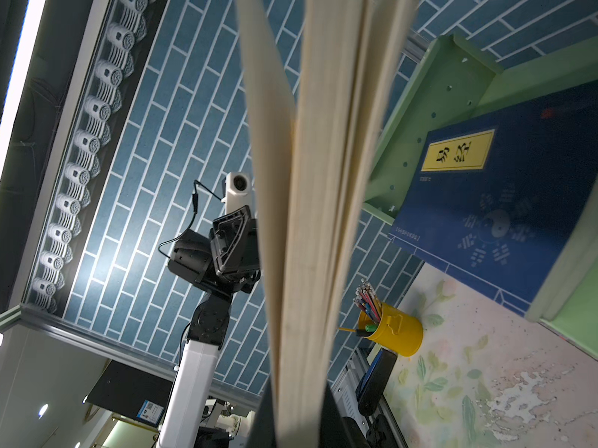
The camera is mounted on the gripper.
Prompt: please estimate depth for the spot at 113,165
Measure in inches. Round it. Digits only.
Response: 24

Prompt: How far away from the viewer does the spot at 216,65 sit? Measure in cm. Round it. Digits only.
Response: 60

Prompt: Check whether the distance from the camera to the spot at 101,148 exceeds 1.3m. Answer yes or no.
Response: No

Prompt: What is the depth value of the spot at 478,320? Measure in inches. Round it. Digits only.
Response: 19

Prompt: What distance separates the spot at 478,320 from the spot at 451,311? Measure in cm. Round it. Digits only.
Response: 6

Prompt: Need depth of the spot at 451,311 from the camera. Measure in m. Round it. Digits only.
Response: 0.54

